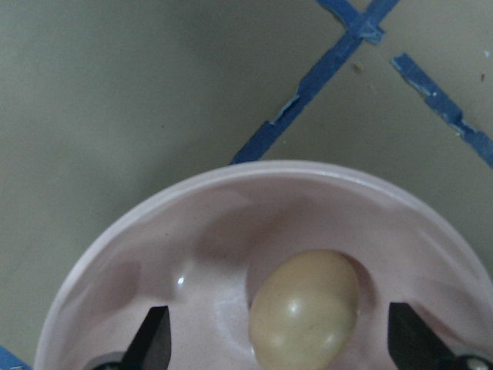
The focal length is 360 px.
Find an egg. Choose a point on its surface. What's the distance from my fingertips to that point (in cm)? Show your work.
Where the fingertips would meet: pixel (276, 314), depth: about 16.0 cm
Egg: pixel (304, 310), depth: about 14.9 cm
Ahead = object depth - fingertip depth = 14.9 - 16.0 = -1.1 cm
Right of the fingertips: about 1.1 cm
Down from the fingertips: about -0.6 cm
Total distance = sqrt(ahead^2 + right^2 + down^2) = sqrt((-1.1)^2 + 1.1^2 + (-0.6)^2) = 1.7 cm
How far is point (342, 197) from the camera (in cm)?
14.6
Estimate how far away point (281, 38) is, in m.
0.167
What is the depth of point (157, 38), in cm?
16.4
